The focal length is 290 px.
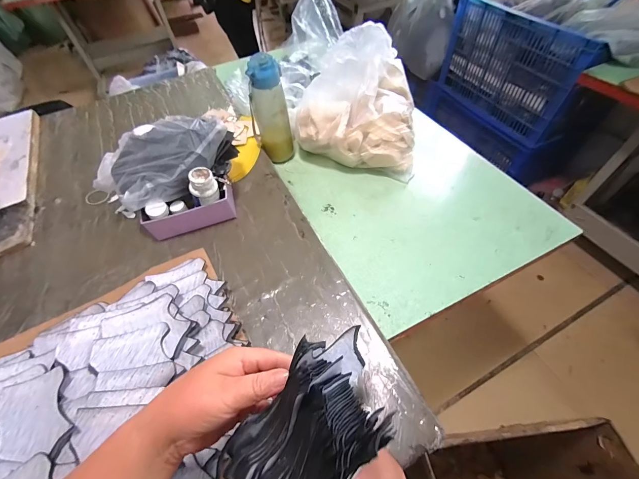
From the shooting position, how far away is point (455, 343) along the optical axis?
1.18 metres

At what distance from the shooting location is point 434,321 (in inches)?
48.19

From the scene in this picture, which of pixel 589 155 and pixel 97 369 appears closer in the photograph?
pixel 97 369

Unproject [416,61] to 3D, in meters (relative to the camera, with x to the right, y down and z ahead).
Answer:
(0.514, -0.943, 1.521)

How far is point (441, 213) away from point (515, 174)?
933mm

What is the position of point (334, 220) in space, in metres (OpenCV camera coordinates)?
(0.032, -0.042, 0.633)

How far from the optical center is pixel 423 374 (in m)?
1.15

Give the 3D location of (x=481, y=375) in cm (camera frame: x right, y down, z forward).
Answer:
(59.8, 50.3, 106.5)

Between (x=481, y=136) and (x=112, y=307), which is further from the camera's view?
(x=481, y=136)

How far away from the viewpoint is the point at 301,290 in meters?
0.49

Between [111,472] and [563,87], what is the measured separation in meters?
1.47

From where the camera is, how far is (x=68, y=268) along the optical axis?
566mm

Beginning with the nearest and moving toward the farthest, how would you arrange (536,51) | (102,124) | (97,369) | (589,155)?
(97,369) < (102,124) < (536,51) < (589,155)

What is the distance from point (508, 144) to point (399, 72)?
89.9 centimetres

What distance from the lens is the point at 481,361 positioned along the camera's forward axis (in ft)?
3.73

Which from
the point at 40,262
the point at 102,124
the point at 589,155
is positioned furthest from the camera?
the point at 589,155

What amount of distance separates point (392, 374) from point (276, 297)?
214mm

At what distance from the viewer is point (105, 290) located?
0.54m

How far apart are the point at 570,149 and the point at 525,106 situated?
425 millimetres

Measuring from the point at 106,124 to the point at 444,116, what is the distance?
5.043 feet

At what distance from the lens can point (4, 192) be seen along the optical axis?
0.69 metres

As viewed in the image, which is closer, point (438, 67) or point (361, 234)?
point (361, 234)

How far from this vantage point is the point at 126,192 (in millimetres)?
520
